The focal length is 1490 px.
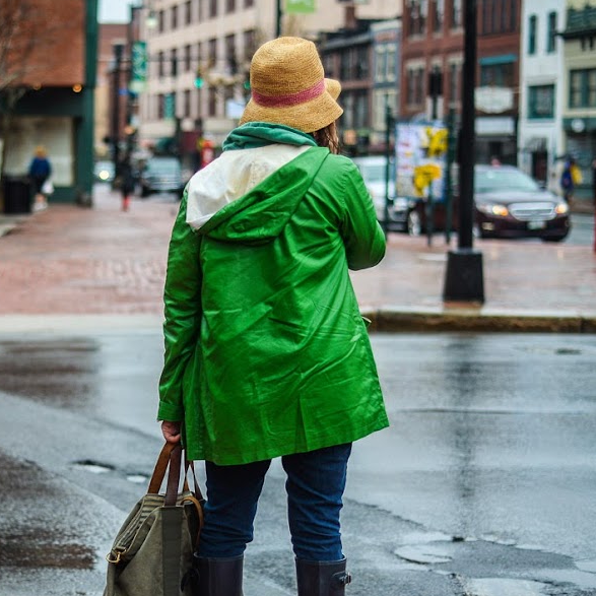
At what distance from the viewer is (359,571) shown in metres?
5.81

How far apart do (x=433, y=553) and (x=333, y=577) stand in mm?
2033

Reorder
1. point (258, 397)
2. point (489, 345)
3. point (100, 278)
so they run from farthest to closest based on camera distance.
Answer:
point (100, 278)
point (489, 345)
point (258, 397)

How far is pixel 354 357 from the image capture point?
4.06 metres

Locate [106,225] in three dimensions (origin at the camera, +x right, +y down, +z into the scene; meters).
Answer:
(-4.35, -1.63, 33.59)

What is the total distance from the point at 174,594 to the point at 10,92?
3675 centimetres

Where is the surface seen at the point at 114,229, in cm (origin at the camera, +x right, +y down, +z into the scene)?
(-392, -145, 3163)

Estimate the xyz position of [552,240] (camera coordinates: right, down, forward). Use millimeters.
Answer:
(4960, -1127, 29008)

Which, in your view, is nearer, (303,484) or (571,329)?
(303,484)

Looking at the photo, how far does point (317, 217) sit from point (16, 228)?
2770cm

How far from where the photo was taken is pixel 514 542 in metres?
6.17

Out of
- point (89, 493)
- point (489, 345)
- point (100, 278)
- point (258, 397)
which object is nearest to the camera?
point (258, 397)

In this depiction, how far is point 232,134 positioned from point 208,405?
0.77m

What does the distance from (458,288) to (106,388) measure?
5641 millimetres

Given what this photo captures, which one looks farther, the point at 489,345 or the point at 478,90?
the point at 478,90

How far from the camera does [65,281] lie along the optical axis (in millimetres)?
18519

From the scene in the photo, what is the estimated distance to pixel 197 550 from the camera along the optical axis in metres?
4.15

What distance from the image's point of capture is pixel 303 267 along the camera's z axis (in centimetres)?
401

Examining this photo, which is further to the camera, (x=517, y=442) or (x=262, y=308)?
(x=517, y=442)

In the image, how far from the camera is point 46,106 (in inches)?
1892

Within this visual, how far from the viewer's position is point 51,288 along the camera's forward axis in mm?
17581

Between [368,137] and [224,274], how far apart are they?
72041mm

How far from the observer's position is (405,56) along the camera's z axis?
75.8 meters
